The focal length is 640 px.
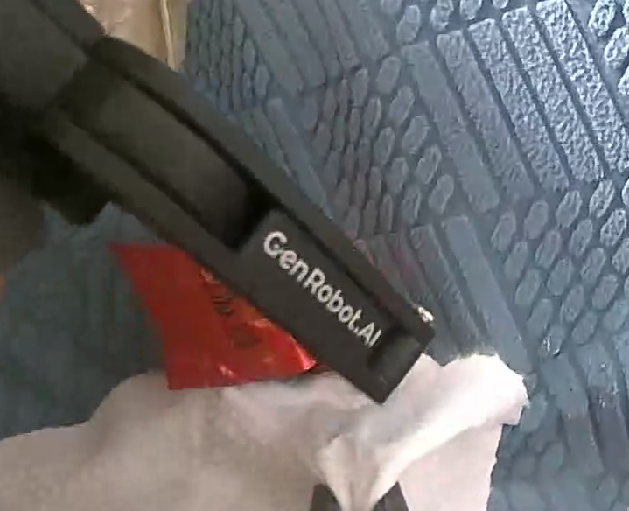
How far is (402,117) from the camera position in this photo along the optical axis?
0.276 meters

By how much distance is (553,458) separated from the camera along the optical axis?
0.224m

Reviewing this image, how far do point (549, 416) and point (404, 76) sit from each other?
152 mm

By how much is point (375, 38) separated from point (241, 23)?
0.216 feet

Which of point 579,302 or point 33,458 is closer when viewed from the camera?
point 33,458

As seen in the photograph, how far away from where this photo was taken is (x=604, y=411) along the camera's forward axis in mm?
238

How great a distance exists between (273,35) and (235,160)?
0.572ft

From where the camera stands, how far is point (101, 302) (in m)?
0.235

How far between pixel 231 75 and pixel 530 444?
0.215 meters

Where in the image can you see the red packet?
(209, 329)

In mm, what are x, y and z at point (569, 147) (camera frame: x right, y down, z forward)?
(98, -44, 236)

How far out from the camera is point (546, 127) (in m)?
0.239

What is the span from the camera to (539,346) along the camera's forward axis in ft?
0.842

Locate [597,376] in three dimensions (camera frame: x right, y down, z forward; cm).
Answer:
(11.7, 4.8, 24.8)

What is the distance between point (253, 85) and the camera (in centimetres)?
30.4

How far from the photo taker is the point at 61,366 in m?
0.220
